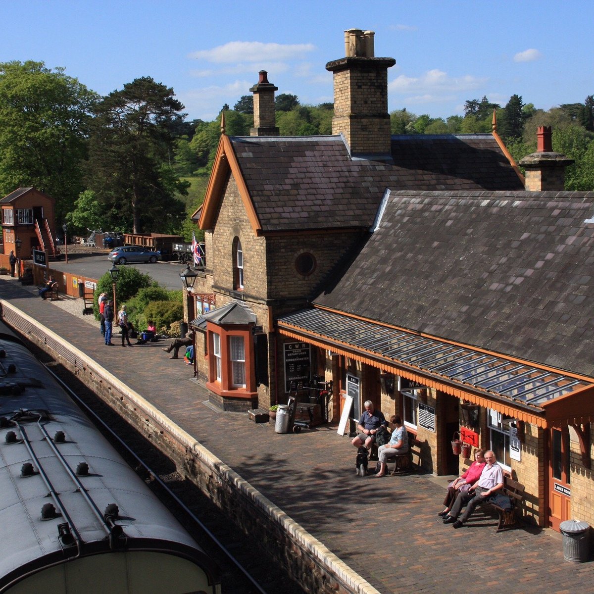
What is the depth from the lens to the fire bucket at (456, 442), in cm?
1288.3
